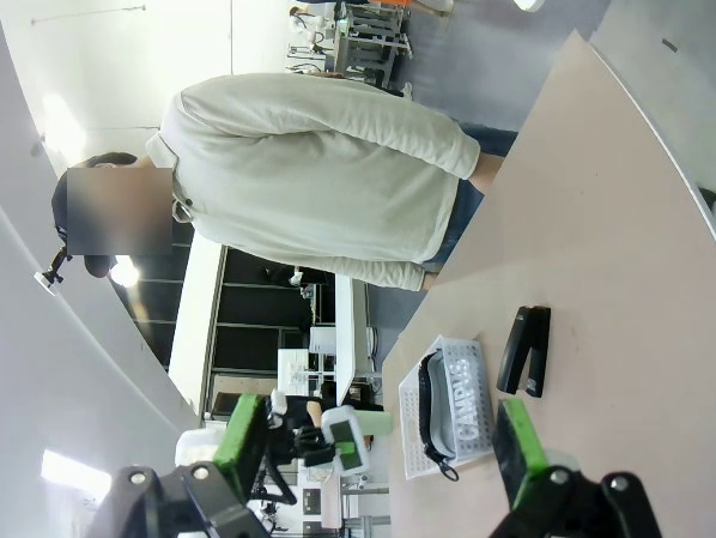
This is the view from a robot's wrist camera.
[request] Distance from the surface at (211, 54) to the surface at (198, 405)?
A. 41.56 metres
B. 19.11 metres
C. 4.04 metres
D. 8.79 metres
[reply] C
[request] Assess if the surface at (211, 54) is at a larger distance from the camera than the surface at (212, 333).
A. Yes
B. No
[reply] B
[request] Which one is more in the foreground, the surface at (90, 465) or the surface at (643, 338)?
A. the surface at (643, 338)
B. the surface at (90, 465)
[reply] A
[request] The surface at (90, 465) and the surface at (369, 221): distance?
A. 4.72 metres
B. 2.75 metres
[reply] B
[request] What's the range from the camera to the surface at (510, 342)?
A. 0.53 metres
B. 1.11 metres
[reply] A
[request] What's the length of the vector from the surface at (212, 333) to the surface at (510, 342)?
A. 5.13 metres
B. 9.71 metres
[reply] A
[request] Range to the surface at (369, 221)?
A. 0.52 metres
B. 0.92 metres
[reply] B
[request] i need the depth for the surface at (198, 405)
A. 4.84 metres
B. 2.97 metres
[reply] A
